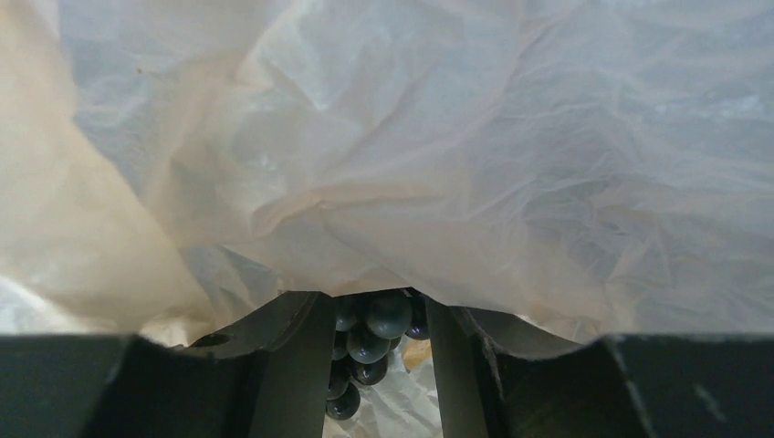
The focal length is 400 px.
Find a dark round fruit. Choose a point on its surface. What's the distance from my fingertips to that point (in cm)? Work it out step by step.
Where the fingertips would meet: at (381, 265), depth ~ 14.9 cm
Dark round fruit: at (366, 346), depth ~ 15.5 cm
Ahead = object depth - fingertip depth = 15.5 - 14.9 = 0.6 cm
Right of the fingertips ~ -0.6 cm
Down from the fingertips ~ 3.2 cm
Straight-line distance = sqrt(ahead**2 + right**2 + down**2) = sqrt(0.6**2 + (-0.6)**2 + 3.2**2) = 3.3 cm
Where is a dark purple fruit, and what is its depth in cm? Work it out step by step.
Location: (388, 319)
Edge pixels: (367, 314), (411, 314)
Size in the image = 411 - 367 = 44 px
Actual size ~ 1.7 cm
Distance = focal length * actual size / size in the image = 400 * 1.7 / 44 = 15.5 cm
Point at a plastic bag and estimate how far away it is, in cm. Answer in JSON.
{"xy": [498, 152], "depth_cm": 11.7}
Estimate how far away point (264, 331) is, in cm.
8.0
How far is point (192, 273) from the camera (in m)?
0.123
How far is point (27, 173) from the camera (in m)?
0.110
